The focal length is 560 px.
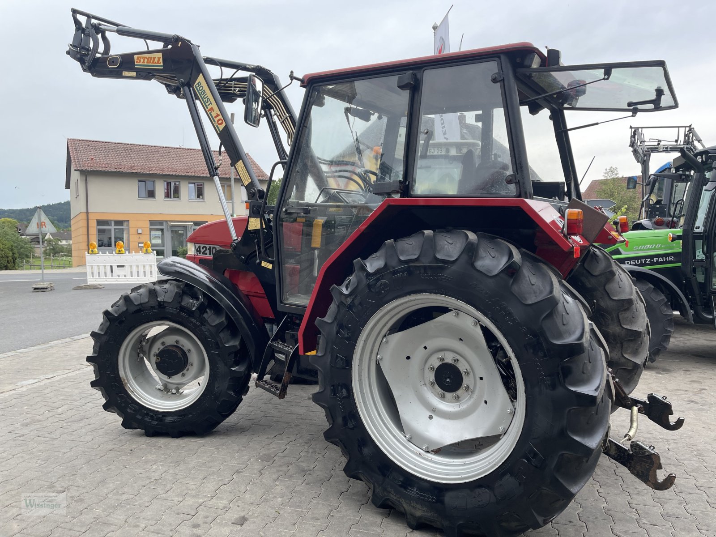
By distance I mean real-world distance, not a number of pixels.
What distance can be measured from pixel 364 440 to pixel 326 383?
1.15 ft

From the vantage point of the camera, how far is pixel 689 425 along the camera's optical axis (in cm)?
441

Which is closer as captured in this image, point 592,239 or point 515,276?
point 515,276

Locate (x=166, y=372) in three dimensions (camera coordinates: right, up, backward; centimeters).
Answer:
(-138, -75, -405)

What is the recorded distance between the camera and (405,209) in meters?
3.01

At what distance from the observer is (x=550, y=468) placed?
93.2 inches

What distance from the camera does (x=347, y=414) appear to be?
2.88m

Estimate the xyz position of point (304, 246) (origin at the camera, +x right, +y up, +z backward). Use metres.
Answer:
(-0.35, 0.14, -3.72)

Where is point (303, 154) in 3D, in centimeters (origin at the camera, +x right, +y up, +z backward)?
(-35, 74, -363)

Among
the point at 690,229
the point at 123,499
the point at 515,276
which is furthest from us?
the point at 690,229

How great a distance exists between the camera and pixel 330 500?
301 cm

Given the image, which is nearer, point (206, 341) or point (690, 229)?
point (206, 341)

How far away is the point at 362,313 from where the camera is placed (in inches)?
111

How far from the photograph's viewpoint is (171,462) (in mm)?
3516

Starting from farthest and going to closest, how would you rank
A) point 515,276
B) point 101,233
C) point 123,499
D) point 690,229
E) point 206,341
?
1. point 101,233
2. point 690,229
3. point 206,341
4. point 123,499
5. point 515,276

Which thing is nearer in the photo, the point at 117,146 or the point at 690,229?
the point at 690,229

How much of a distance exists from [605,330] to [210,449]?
2738 millimetres

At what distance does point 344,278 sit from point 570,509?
5.72 feet

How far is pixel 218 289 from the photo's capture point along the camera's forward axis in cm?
391

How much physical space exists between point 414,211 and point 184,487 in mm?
2011

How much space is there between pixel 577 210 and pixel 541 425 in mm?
1016

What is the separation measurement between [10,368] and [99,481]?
4.09 m

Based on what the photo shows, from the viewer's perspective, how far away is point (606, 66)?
2.68 m
